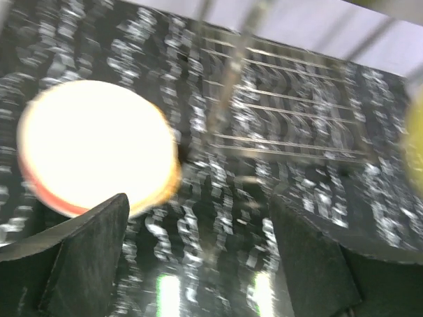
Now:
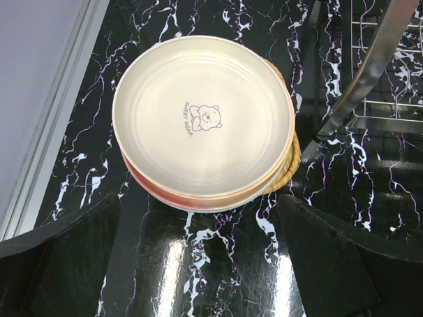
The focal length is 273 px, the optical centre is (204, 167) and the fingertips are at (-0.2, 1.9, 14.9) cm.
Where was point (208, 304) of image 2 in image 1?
[112, 301]
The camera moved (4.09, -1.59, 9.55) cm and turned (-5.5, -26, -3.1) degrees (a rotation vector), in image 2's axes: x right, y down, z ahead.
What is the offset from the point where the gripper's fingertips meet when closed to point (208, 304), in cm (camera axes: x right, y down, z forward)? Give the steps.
Match in image 1: (112, 301)
Lens distortion: small
With the camera's turn undone = (112, 301) rotated by (5.5, 26, 3.1) degrees = (235, 263)
Disparity in y = 263 − 304 = -41 px
Pixels from centre = 263 − 167 = 96 px
Depth = (focal length × move down − pixels from centre × move ahead) / disparity = (273 × (-1.59) − 96 × 9.55) / (-41) = (-434.07 − 916.8) / (-41) = -1350.87 / (-41) = 32.9 cm
Right of the camera ≈ 0.4 cm
Down from the camera ≈ 16.7 cm
From the fingertips = (right, down, depth) − fingertips = (0.4, 16.7, 32.9) − (-0.2, 1.9, 14.9) = (0.6, 14.8, 18.0) cm
If I closed now, would that point be between the fingertips? no
